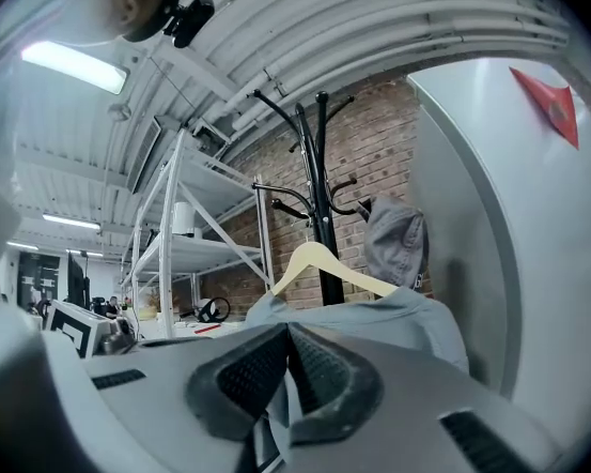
**Question:** Determine whether the spot at <351, 107> is positioned farther from the camera than the spot at <198, 104>. (yes/no)
**Answer:** no

**Question:** Give the 3D distance separating the spot at <359, 243> and the spot at <424, 260>. [cm] No need to be exact. Answer in a sentence.
**Answer:** I get 57 cm.

**Question:** Given the spot at <424, 260> and the spot at <238, 274>, return the one closer to the camera. Tell me briefly.
**Answer:** Should be the spot at <424, 260>.

**Question:** Between the spot at <359, 243> and the spot at <152, 181>, what's closest to the camera? Answer in a sentence.
**Answer:** I'd say the spot at <359, 243>.

**Question:** What's the range from the camera to the spot at <392, 154>, in cm? No need to be exact. Tell me briefly.
**Answer:** Estimated at 79 cm.

**Question:** How far does the spot at <152, 181> sit from the spot at <198, 104>, in cm? No need to be exact. Answer in a sentence.
**Answer:** They're about 109 cm apart.

**Question:** What's the distance between the spot at <351, 107> and the spot at <392, 154>, in cm? No need to be exact. Tell me briefly.
**Answer:** Close to 51 cm.

